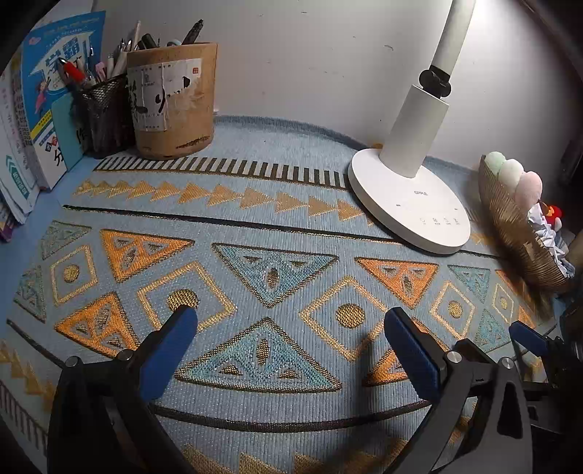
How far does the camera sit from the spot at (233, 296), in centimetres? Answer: The camera is 12.5 cm from the spot at (233, 296).
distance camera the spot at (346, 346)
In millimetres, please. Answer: I'd say 117 mm.
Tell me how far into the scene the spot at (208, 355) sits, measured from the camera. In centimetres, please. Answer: Roughly 10.1 cm.
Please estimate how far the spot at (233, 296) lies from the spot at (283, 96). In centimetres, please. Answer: ~24.0 cm
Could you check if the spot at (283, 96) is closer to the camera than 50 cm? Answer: yes
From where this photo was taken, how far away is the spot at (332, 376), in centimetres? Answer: Close to 10.4 cm.
